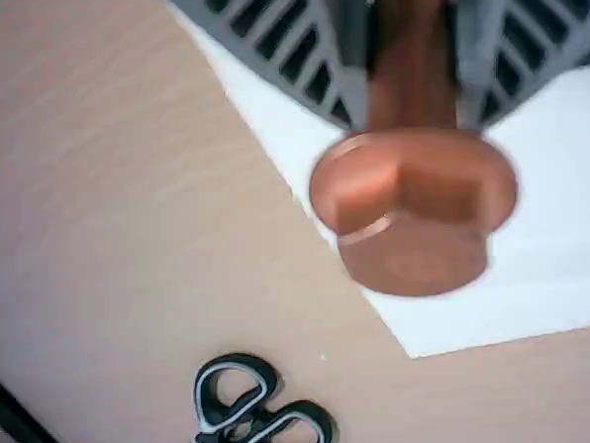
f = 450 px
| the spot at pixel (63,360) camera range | 10.0 inches. |
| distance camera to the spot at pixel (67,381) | 9.9 inches. |
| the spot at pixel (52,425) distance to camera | 9.8 inches. |
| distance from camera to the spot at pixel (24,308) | 9.8 inches. |
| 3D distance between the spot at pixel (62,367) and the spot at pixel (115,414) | 1.6 inches. |
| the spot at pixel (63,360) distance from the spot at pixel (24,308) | 1.4 inches. |
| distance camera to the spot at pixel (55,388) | 9.9 inches. |
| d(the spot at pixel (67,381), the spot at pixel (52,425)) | 1.0 inches. |
